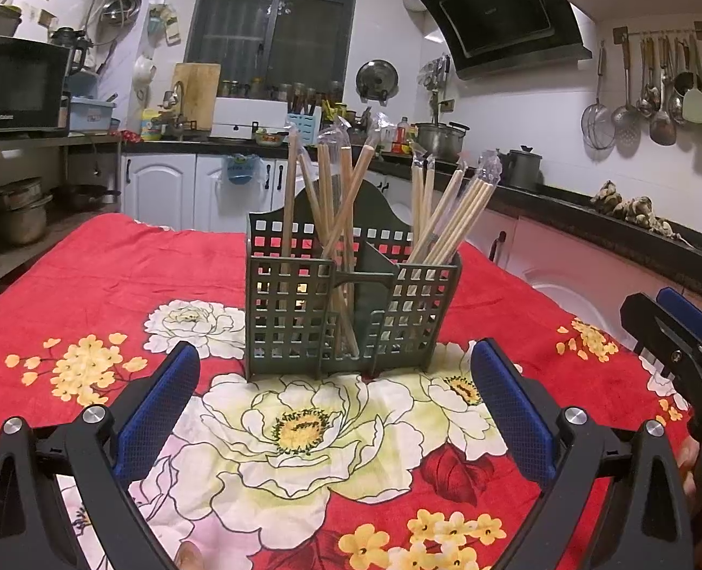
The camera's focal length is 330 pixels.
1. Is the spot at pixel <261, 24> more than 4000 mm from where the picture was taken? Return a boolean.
False
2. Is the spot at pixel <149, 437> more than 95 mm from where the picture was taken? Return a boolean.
False
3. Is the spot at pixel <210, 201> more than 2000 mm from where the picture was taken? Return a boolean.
False
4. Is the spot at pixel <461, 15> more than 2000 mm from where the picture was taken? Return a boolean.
False
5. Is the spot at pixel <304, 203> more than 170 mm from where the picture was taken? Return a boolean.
True
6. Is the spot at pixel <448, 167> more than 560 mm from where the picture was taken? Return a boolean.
True
